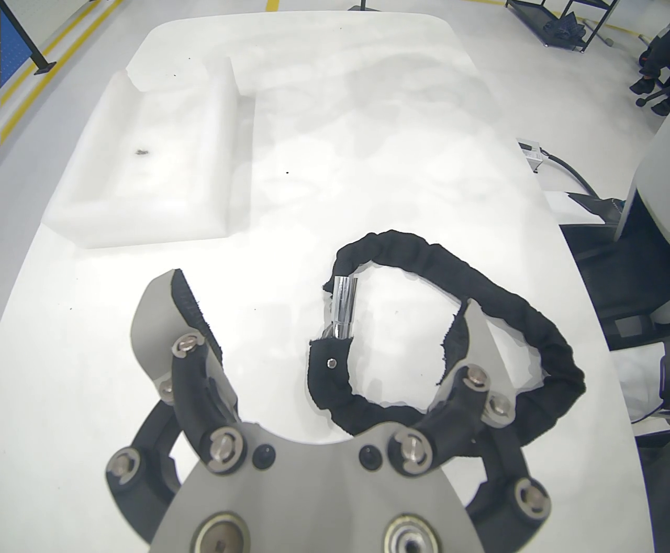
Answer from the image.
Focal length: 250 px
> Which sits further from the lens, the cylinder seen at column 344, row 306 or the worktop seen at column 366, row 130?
the worktop
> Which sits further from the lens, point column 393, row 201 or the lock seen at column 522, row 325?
point column 393, row 201
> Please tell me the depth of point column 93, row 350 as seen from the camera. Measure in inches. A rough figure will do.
approx. 8 in
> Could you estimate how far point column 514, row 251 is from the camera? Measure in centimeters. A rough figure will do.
approx. 25 cm
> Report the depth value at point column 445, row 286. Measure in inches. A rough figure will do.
approx. 9 in
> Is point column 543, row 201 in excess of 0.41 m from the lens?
no
